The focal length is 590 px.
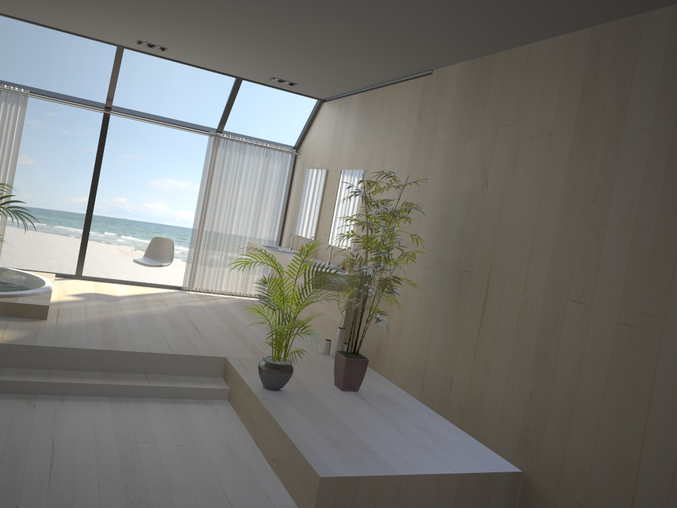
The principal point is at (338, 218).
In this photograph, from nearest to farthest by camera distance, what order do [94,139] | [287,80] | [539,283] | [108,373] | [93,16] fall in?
[539,283] → [108,373] → [93,16] → [287,80] → [94,139]

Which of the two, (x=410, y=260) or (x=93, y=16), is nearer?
(x=410, y=260)

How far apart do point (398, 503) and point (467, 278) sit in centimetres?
171

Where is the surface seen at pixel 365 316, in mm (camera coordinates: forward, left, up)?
(5639, -258, -940)

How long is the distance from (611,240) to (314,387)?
2.40 m

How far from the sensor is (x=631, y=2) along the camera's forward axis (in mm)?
3196

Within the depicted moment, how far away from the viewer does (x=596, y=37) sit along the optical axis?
3577 millimetres

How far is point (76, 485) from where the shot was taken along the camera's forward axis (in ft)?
9.83

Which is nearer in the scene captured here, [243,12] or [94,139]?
[243,12]

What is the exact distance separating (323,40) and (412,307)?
2.37 meters

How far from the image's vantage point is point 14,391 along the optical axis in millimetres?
4002

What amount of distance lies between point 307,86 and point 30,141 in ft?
38.9

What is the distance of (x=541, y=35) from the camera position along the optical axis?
12.8 feet

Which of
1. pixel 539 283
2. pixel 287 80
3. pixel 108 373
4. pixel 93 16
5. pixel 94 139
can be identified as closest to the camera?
pixel 539 283

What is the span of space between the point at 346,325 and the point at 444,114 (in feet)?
7.34

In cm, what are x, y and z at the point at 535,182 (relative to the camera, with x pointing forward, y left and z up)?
(384, -130, 24)

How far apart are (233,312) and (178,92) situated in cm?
1199

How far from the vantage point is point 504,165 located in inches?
163

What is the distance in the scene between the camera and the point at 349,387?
4.53 metres

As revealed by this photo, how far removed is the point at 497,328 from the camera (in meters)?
3.95

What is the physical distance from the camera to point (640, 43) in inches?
129

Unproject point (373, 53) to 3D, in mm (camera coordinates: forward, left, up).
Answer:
(5036, -304, 1424)
